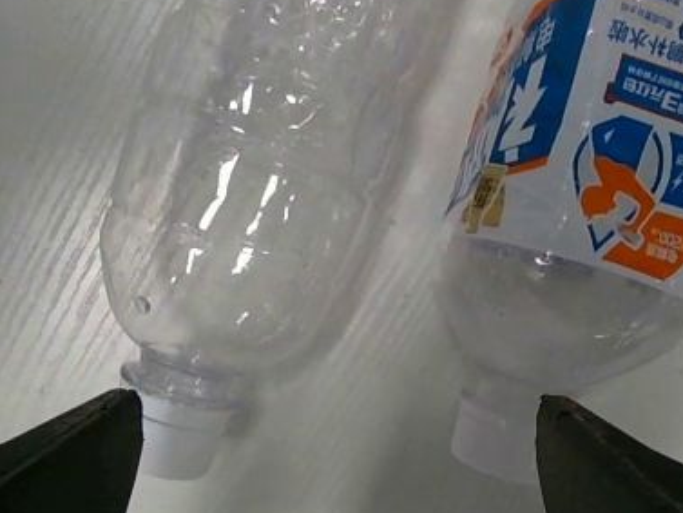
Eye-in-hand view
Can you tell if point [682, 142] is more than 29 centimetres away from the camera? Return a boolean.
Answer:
False
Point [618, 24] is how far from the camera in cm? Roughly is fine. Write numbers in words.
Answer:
Eighteen centimetres
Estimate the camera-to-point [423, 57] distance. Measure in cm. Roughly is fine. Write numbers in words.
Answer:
Twenty-three centimetres
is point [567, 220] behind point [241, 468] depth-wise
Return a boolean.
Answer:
False
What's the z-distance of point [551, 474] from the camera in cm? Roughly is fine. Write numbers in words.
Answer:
Thirteen centimetres
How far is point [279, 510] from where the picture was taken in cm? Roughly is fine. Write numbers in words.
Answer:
Twenty-three centimetres
